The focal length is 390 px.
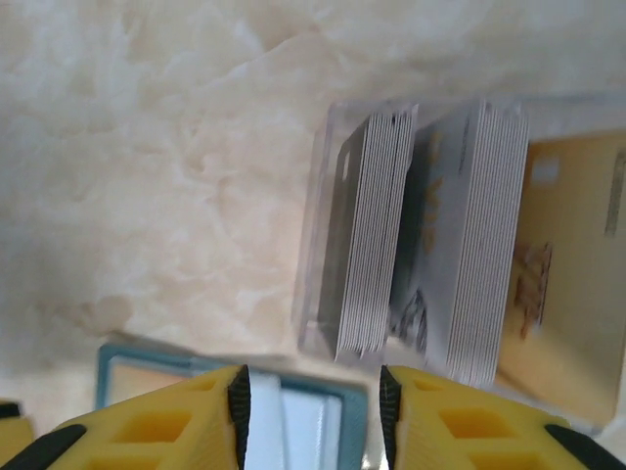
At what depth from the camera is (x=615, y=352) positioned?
108mm

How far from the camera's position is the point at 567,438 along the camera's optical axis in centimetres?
6.0

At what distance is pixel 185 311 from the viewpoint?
221 mm

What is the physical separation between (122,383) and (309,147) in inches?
6.73

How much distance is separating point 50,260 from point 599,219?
11.40 inches

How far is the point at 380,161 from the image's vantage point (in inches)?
5.34

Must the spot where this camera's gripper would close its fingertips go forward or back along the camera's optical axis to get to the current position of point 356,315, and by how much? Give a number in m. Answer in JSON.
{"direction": "forward", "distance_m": 0.044}

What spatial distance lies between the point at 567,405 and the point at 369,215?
86 mm

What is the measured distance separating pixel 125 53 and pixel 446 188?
214mm

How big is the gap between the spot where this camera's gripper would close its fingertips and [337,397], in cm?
10.8

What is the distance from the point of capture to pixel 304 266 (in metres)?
0.202

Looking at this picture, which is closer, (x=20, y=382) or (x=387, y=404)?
(x=387, y=404)

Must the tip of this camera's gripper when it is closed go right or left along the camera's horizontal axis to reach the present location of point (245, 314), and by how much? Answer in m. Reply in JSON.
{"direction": "left", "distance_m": 0.038}

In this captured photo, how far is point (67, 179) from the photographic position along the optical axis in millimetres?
245

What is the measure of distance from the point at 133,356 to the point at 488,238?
205mm

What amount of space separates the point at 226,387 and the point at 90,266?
0.203m

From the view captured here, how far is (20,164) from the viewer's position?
0.256m

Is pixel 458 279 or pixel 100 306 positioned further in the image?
pixel 100 306

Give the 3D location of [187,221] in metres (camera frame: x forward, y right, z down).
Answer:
(0.221, -0.072, -0.010)

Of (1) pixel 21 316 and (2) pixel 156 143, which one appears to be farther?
(1) pixel 21 316

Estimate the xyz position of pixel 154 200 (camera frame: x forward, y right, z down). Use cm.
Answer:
(22.7, -9.4, -2.3)

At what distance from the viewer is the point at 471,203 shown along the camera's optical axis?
0.118m

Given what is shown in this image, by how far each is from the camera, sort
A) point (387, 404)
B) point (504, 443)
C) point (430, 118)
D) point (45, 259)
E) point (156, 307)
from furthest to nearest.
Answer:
point (45, 259), point (156, 307), point (430, 118), point (387, 404), point (504, 443)

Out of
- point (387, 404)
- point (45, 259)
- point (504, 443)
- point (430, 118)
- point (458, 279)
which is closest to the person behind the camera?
point (504, 443)

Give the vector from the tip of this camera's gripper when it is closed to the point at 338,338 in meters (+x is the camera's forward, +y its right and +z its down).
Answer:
(0.046, 0.009, 0.000)

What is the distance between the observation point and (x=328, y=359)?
19.8cm

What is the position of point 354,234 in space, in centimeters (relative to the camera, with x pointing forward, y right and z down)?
(13.7, 1.5, -0.2)
